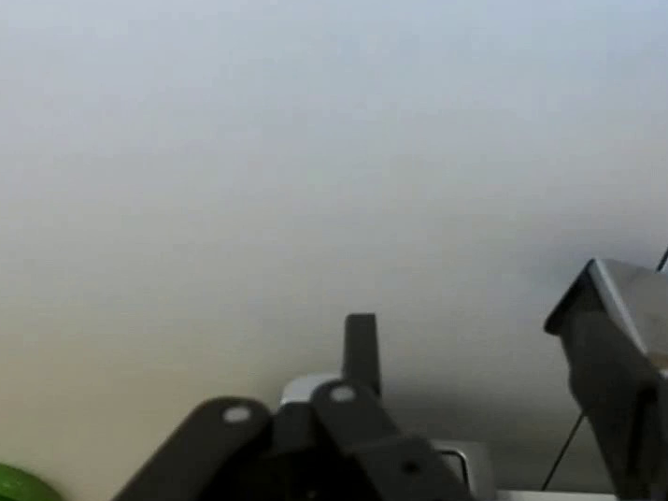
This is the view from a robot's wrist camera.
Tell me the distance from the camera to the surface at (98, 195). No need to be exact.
Approximately 8 inches.
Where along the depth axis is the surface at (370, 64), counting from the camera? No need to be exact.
Approximately 7 inches.
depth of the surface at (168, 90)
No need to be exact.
Approximately 8 inches.
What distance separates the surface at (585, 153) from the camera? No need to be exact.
Approximately 8 inches.
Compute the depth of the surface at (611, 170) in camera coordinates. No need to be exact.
Approximately 8 inches.
